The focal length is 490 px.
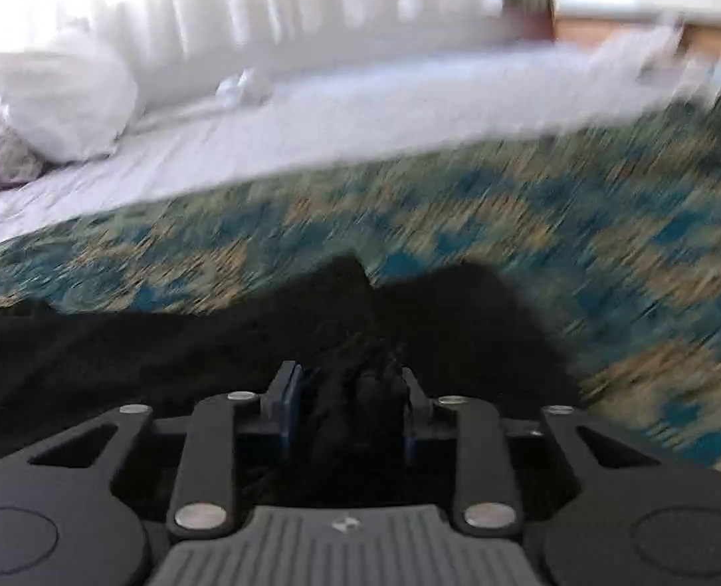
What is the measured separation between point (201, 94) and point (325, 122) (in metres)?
0.906

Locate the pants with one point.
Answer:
(120, 356)

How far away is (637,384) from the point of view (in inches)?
8.39

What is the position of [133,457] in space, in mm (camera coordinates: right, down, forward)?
(-37, 27, 72)

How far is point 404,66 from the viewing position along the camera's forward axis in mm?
1331

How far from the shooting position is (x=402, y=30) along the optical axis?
152.0 cm

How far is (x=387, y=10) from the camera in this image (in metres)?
1.484

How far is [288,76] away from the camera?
4.938 ft

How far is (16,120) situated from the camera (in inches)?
33.31

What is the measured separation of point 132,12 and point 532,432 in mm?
1754

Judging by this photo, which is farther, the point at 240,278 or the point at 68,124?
the point at 68,124

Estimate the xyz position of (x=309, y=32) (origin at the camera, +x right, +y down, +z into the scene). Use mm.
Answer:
(-164, -850, 1474)

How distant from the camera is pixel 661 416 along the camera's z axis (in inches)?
7.57

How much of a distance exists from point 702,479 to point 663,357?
0.195 m

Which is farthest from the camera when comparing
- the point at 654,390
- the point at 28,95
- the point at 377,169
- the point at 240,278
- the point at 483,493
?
the point at 28,95

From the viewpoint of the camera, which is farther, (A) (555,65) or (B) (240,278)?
(A) (555,65)

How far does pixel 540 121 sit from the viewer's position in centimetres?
62.8

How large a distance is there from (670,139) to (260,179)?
1.632 ft
